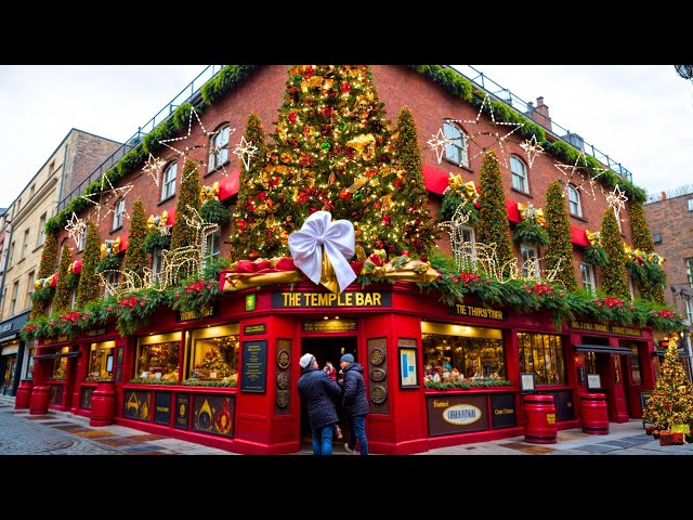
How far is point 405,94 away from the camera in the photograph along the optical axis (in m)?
13.7

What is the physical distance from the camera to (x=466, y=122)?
15.5 meters

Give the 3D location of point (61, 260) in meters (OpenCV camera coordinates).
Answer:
(-14.17, 0.03, 22.72)

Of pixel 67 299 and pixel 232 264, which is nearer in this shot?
pixel 232 264

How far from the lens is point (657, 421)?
10.9 meters

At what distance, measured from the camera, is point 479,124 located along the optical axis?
15.9m

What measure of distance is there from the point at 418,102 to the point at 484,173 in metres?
3.06

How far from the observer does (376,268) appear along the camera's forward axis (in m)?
9.68

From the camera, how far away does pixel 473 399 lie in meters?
11.3

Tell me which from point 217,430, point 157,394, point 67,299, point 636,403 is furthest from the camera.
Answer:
point 67,299

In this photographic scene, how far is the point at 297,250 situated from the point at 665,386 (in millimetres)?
9526

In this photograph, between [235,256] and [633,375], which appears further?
[633,375]

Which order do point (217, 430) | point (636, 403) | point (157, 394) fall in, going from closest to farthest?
1. point (217, 430)
2. point (157, 394)
3. point (636, 403)

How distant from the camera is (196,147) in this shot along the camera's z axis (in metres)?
15.1

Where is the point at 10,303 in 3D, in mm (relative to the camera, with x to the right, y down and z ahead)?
(-21648, 2824, 29453)

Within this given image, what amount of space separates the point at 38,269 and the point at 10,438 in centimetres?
1801

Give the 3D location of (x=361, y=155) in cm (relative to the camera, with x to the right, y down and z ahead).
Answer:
(35, -252, 1103)

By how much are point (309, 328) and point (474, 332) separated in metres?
4.74

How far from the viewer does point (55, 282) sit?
22.9 meters

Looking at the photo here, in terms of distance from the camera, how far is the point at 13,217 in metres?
33.2

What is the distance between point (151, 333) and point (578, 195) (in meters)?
18.1

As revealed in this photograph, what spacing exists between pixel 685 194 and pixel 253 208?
100 ft

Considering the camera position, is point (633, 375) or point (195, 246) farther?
point (633, 375)
